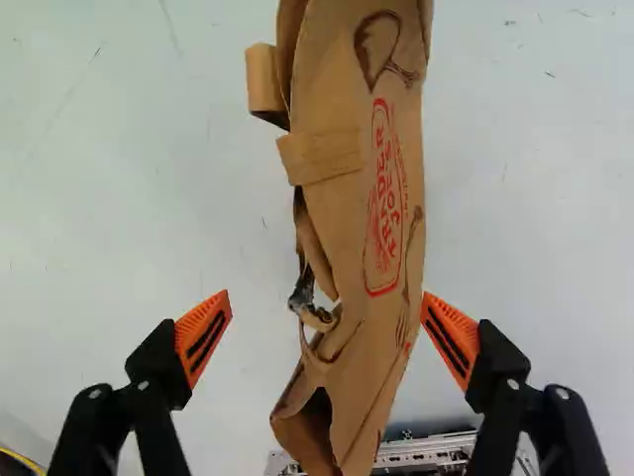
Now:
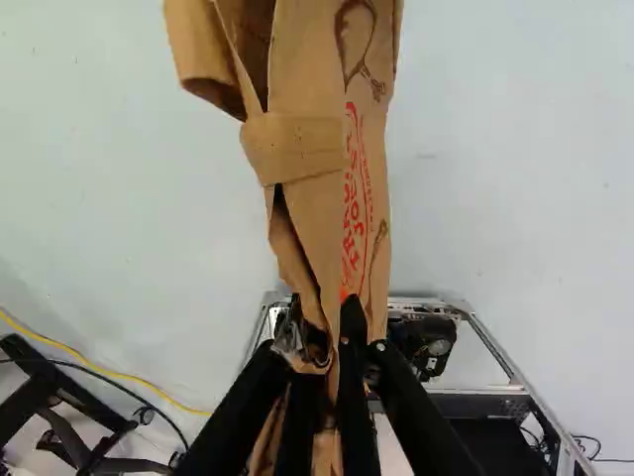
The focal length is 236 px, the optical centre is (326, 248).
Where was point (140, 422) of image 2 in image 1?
out of view
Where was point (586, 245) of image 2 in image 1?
out of view
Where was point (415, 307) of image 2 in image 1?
[452, 453]
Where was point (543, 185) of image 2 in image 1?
[578, 282]
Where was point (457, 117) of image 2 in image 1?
[438, 239]
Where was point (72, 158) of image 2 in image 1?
[66, 348]
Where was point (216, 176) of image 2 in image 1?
hidden
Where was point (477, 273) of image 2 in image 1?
hidden
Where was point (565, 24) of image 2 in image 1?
[551, 103]
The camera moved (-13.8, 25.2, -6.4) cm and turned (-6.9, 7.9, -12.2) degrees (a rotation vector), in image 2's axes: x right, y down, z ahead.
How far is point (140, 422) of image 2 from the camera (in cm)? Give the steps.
In image 1: out of view, so can't triangulate
Depth by eye ≈ 92.0 cm
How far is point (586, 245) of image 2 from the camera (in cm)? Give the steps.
In image 1: out of view, so can't triangulate
Depth by eye ≈ 62.7 cm
